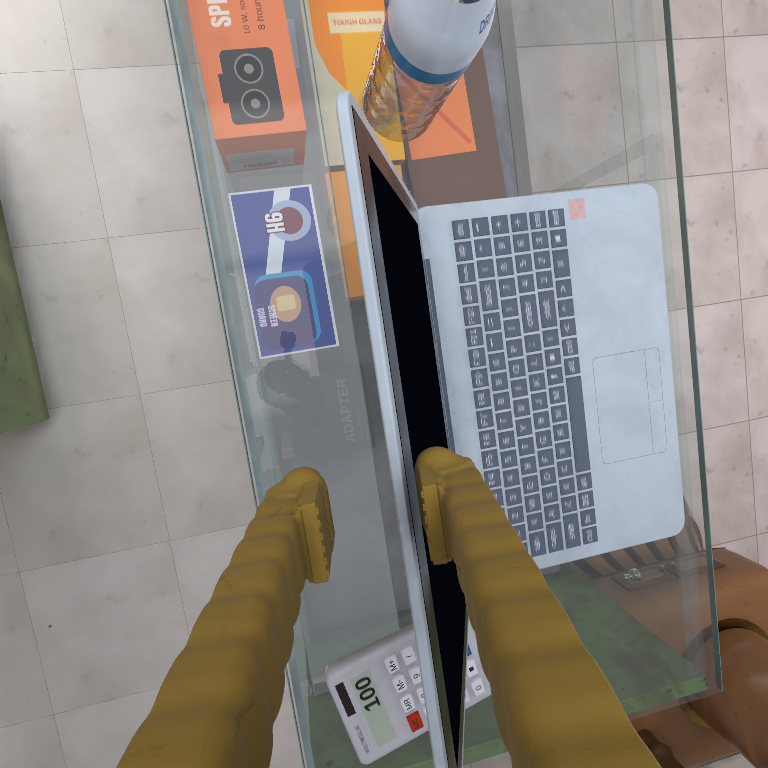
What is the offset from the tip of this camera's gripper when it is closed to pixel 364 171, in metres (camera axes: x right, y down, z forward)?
(-0.004, -0.145, -0.016)

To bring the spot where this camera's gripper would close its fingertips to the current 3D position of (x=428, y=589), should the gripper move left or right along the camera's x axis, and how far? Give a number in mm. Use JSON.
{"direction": "right", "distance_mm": 26}

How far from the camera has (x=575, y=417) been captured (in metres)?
0.474

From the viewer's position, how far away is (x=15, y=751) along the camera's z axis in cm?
136.8

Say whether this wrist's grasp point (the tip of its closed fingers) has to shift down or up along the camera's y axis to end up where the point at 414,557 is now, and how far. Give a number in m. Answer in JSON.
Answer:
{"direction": "down", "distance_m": 0.021}

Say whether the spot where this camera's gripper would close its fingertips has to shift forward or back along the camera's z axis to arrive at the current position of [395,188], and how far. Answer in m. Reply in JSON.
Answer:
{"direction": "forward", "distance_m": 0.071}

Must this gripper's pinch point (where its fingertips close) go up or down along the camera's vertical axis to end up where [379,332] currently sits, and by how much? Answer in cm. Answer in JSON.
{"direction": "up", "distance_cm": 7.6}

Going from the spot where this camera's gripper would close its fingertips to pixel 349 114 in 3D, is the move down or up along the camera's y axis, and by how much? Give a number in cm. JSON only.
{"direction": "up", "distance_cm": 16.2}

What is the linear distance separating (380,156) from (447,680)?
0.277 meters

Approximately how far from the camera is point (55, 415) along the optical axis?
1.318 metres

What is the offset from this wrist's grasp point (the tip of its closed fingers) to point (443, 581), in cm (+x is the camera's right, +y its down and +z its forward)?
(3.9, 6.2, 6.6)

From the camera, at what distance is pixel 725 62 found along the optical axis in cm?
160.1

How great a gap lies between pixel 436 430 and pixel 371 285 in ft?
0.558

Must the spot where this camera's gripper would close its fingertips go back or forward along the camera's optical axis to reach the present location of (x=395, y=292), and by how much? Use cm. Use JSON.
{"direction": "forward", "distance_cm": 2.4}

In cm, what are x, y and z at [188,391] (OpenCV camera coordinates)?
(-54.1, 2.1, 137.6)

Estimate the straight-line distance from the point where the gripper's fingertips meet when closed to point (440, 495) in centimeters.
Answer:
4.6

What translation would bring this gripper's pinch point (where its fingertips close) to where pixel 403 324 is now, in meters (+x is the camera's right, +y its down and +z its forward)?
(0.015, -0.086, 0.036)

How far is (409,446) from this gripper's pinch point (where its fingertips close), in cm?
3.1

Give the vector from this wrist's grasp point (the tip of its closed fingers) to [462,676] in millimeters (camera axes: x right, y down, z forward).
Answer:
(56, 138, 100)

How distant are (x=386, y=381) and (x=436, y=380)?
189mm
